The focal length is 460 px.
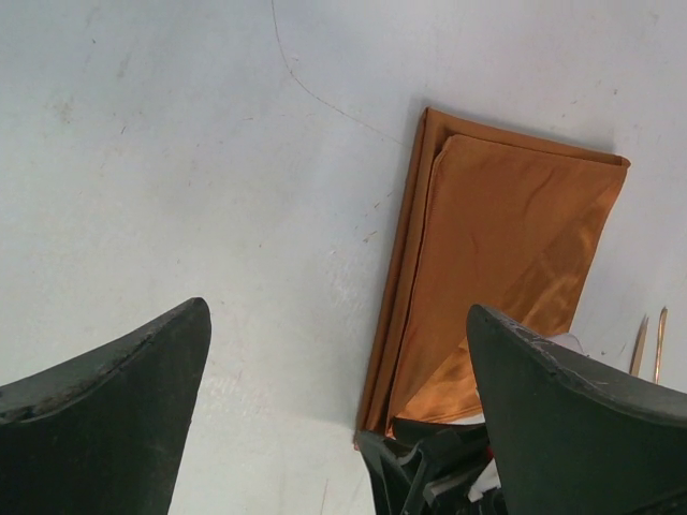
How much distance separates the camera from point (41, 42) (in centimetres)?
17.8

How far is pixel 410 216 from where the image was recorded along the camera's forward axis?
11.94 inches

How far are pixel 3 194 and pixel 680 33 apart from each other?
1.761 ft

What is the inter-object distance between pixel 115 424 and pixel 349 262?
8.35 inches

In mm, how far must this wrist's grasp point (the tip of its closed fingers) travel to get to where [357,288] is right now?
154

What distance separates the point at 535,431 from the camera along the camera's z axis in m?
0.10

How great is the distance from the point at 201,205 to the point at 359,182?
0.315ft

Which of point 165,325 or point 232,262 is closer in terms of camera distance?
point 165,325

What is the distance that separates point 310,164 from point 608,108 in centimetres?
29.3

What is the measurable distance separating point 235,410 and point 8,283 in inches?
5.56

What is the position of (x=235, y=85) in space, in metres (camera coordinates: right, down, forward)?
(-0.052, -0.084, 0.223)

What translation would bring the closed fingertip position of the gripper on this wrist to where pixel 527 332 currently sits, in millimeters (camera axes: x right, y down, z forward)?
(48, 0, -36)

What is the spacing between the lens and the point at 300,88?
0.792 ft

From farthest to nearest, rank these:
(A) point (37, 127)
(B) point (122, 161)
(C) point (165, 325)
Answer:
(B) point (122, 161)
(A) point (37, 127)
(C) point (165, 325)

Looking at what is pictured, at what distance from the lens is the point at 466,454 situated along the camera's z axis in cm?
22.0

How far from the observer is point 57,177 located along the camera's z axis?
0.19 metres

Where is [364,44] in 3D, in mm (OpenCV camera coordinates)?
(11, -117, 254)

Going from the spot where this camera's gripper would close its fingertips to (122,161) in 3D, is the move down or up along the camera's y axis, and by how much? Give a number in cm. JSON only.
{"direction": "up", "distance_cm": 6.2}

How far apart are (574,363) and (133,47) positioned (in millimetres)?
204

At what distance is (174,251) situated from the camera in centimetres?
23.0

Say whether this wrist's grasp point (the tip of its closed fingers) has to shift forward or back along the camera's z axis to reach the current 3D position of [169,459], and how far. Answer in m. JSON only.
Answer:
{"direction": "back", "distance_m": 0.033}

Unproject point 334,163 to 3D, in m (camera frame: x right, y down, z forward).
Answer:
(-0.005, -0.054, 0.266)

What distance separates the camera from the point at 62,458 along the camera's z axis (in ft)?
0.24

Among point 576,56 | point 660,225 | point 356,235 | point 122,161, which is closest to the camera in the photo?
point 122,161

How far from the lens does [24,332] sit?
0.20 metres

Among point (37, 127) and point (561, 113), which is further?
point (561, 113)

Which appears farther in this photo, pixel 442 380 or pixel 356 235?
pixel 442 380
